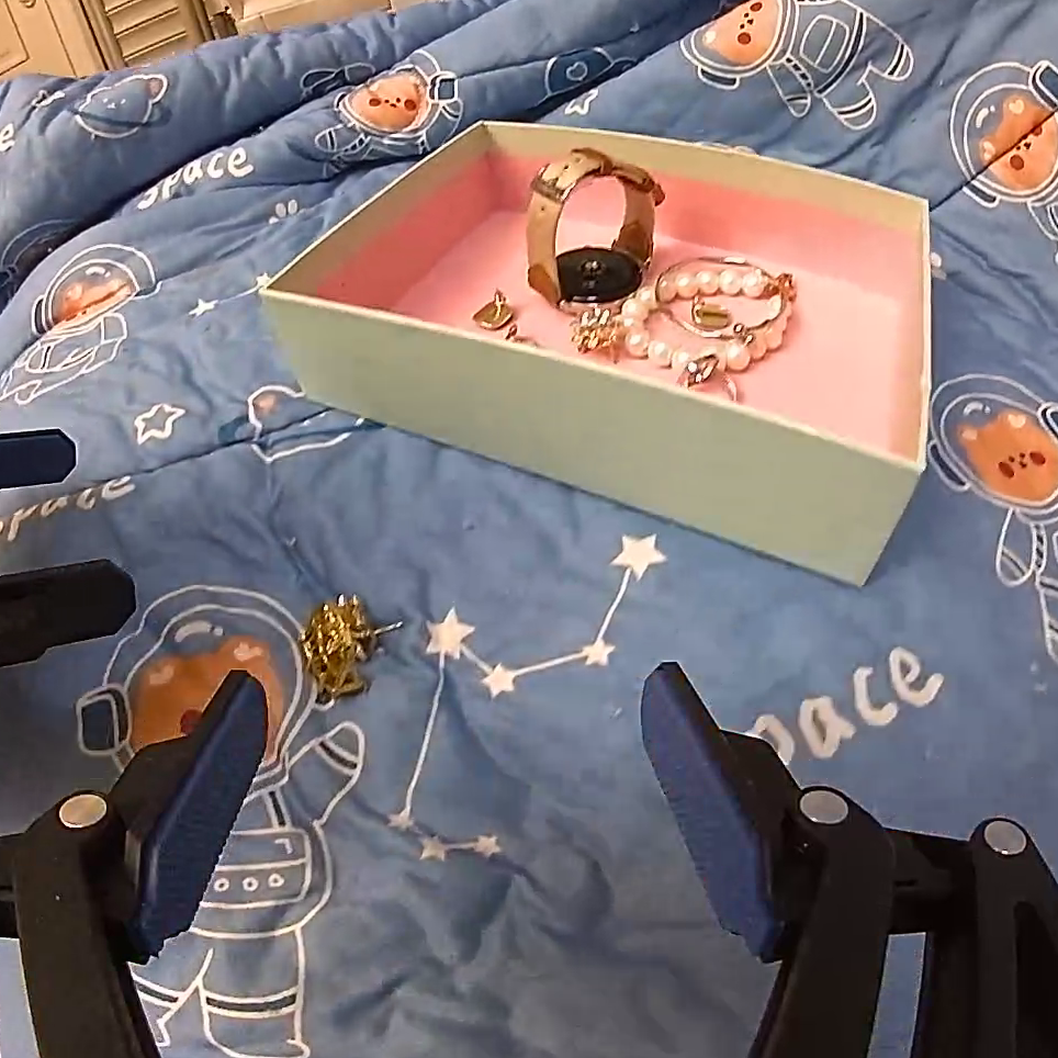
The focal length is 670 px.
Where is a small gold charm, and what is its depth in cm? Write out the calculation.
Location: (338, 633)
Opposite edges: (318, 685), (363, 605)
Size in the image = √((363 - 318)² + (685 - 605)²) = 92 px
Actual size ≈ 2.5 cm
Distance from the camera = focal length · actual size / size in the image = 670 · 2.5 / 92 = 18.2 cm
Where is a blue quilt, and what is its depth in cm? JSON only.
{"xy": [454, 956], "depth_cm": 11.9}
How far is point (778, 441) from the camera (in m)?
0.14
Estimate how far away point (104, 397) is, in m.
0.25
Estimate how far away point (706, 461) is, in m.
0.15
